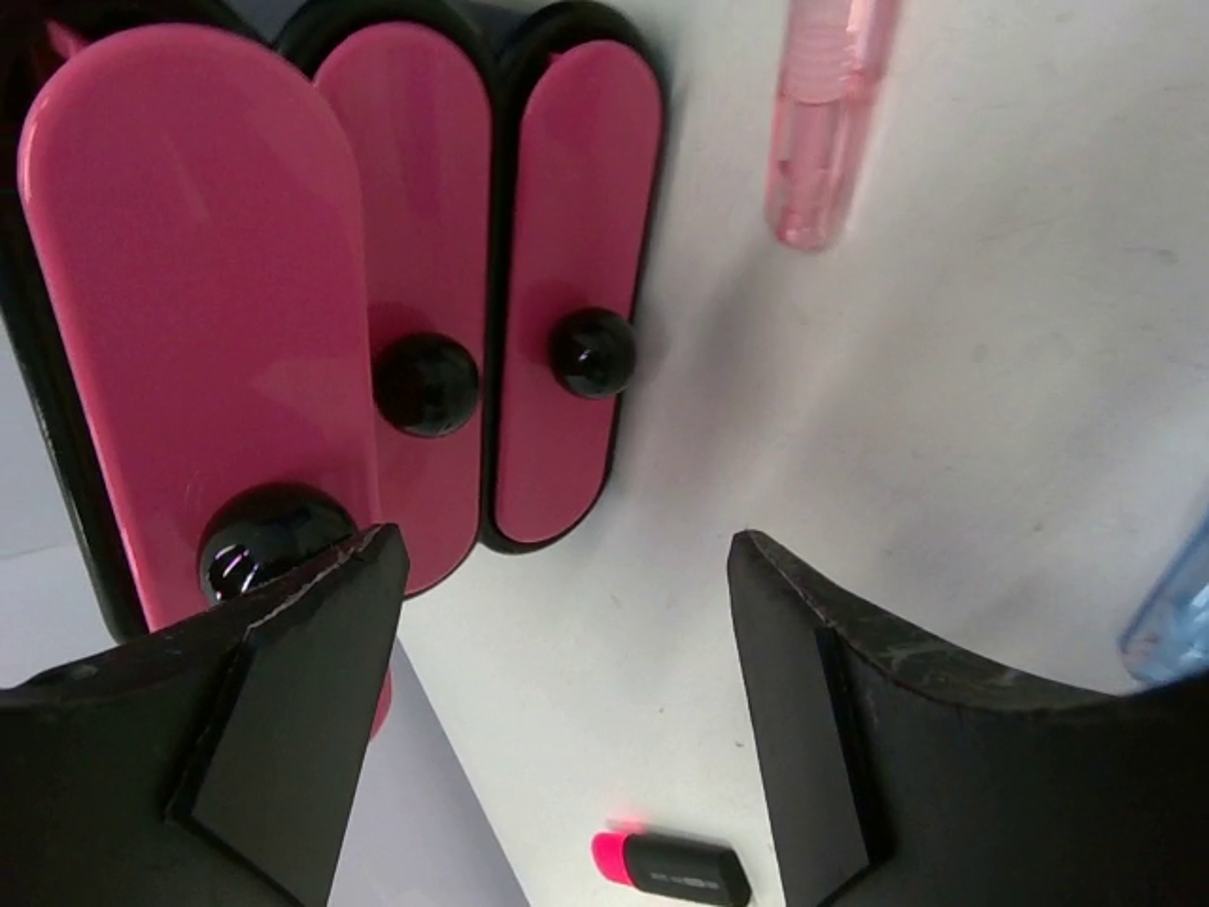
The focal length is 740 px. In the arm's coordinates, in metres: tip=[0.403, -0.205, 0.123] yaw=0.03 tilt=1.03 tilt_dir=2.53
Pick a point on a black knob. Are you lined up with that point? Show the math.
Black knob: at (425, 376)
Where the gripper would land if lowered vertically: (870, 444)
Error right in the image ~ -0.077 m
Error up in the image ~ 0.018 m
Image right, in the arm's axes = (cos(yaw), sin(yaw)) = (cos(0.03), sin(0.03)) = (1.000, 0.030)
Image up, in the arm's axes = (-sin(yaw), cos(yaw)) = (-0.030, 1.000)
Move = error right * image right + error up * image up = -0.077 * (1.000, 0.030) + 0.018 * (-0.030, 1.000) = (-0.078, 0.016) m
Goal = tip + move = (0.403, -0.205) + (-0.078, 0.016) = (0.325, -0.189) m
Length of the move = sqrt((-0.078)**2 + 0.016**2) = 0.080 m
Lined up (within 0.02 m)? 0.080 >= 0.02, so no
